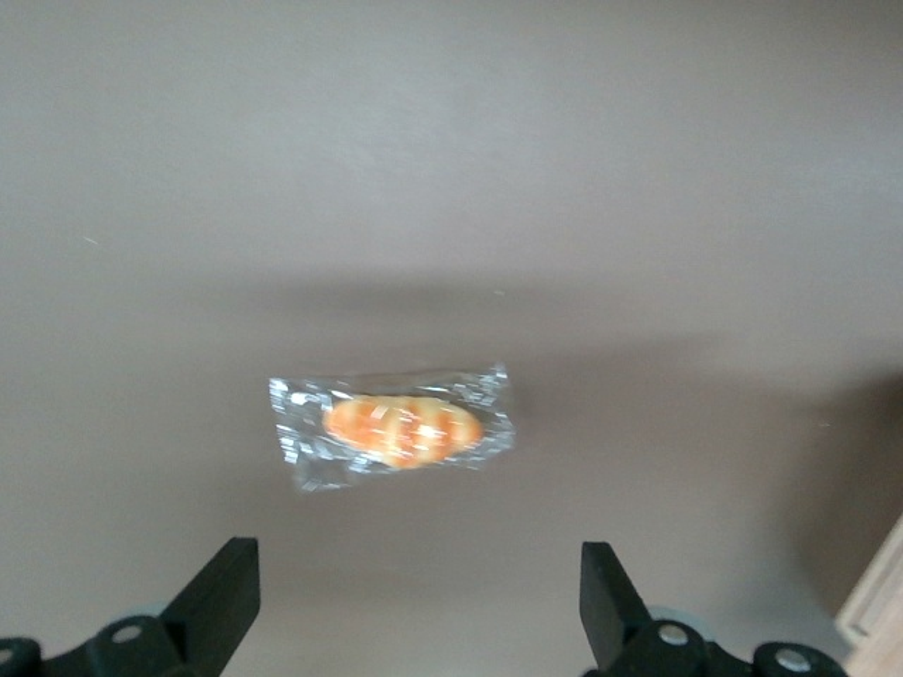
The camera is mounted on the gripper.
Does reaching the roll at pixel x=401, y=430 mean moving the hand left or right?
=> left
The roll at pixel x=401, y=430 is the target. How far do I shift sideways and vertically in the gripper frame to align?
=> left: 3.2 centimetres, down: 6.7 centimetres
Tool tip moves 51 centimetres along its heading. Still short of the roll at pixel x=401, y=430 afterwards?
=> no
